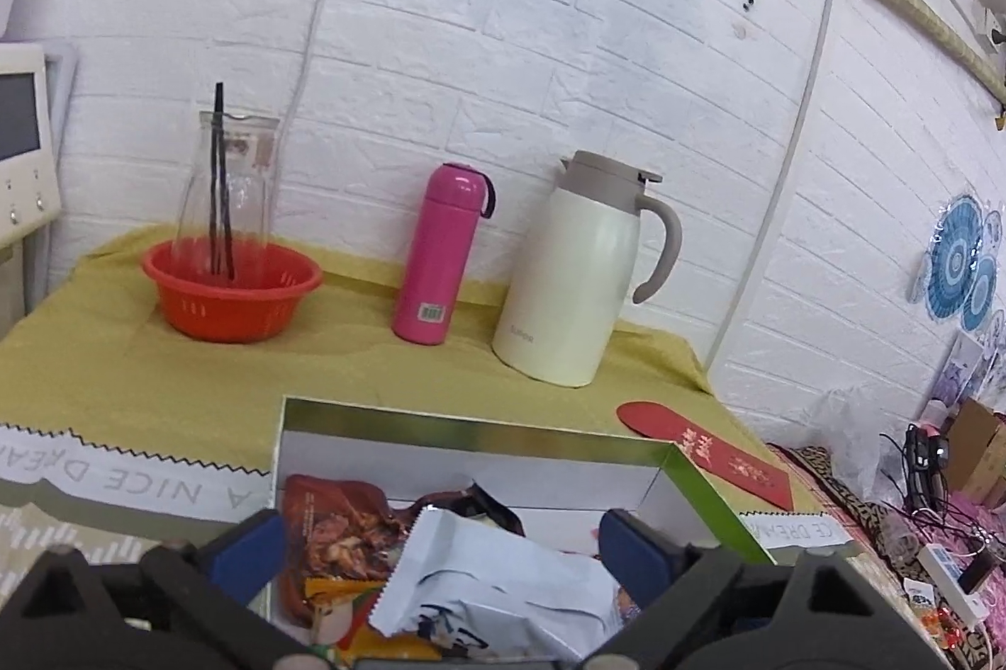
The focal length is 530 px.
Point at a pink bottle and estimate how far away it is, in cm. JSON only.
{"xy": [456, 192], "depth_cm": 51.8}
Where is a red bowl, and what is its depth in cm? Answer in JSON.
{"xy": [208, 313], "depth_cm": 42.6}
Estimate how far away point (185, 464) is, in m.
0.30
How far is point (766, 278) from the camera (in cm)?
71.6
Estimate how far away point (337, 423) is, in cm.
29.6
